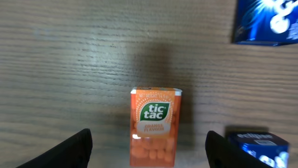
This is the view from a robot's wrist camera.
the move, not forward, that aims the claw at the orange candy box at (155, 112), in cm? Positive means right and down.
[0.5, -0.8]
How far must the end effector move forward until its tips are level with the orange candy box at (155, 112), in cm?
1.9
